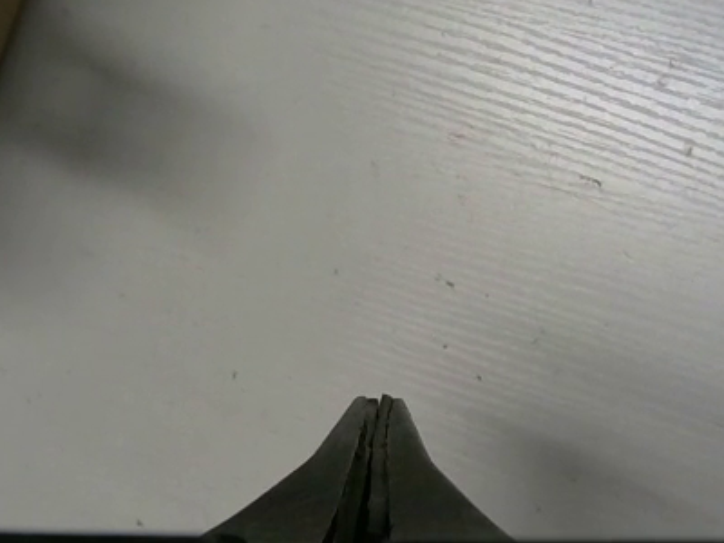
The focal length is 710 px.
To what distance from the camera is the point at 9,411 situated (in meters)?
0.338

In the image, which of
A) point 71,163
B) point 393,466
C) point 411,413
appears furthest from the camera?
point 71,163

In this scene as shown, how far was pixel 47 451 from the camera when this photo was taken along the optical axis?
33.0cm

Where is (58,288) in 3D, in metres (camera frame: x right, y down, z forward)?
(-0.134, 0.008, 0.323)

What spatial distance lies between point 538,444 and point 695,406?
0.055 m

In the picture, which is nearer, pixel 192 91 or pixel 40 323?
pixel 192 91

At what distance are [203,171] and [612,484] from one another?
197 millimetres

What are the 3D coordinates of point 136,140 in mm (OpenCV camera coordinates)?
(-93, -53, 305)

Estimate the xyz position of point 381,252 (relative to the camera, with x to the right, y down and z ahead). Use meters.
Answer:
(0.007, -0.007, 0.266)

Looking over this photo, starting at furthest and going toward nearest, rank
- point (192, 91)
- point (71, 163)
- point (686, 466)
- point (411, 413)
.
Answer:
point (71, 163) > point (192, 91) > point (411, 413) > point (686, 466)

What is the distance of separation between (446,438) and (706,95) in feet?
0.481

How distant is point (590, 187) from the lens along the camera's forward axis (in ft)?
0.780

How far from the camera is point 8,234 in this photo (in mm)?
333

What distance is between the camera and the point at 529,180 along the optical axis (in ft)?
0.805

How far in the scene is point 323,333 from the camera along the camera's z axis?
276mm

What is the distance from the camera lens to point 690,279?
226 mm

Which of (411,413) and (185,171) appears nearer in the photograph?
(411,413)

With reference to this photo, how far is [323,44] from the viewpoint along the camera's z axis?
0.894 feet

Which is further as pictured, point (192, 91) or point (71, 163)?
point (71, 163)

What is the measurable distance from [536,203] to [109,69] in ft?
0.610

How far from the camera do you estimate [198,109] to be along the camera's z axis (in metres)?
0.293

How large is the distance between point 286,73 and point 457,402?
0.459 feet
